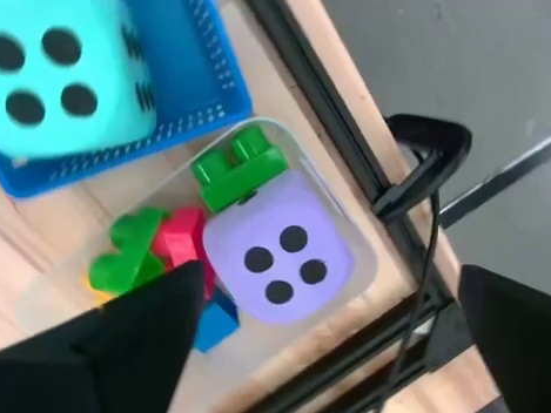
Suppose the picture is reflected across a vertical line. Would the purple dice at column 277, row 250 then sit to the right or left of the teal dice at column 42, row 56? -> left
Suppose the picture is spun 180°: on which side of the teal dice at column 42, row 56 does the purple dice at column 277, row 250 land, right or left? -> left
